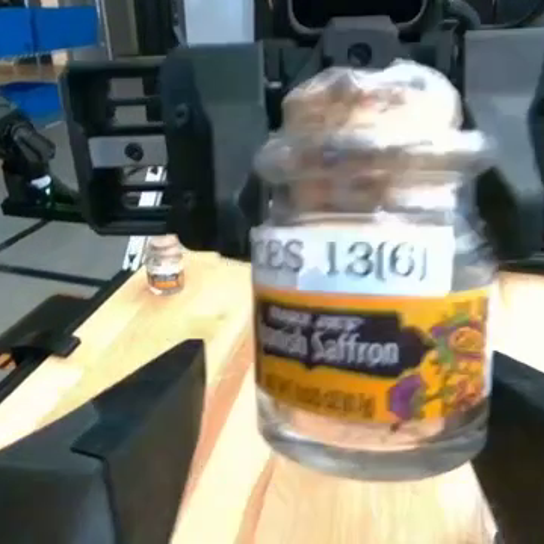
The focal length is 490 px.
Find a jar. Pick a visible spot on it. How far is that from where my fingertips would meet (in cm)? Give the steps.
Where the fingertips would meet: at (323, 357), depth ≈ 10.9 cm
Jar: at (374, 265), depth ≈ 6.8 cm
Ahead = object depth − fingertip depth = 6.8 − 10.9 = -4.1 cm
Right of the fingertips ≈ 0.3 cm
Down from the fingertips ≈ -2.0 cm
Total distance = √(ahead² + right² + down²) = √((-4.1)² + 0.3² + (-2.0)²) = 4.6 cm
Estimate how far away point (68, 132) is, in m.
0.153
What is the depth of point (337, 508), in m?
0.315
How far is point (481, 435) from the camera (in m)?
0.080
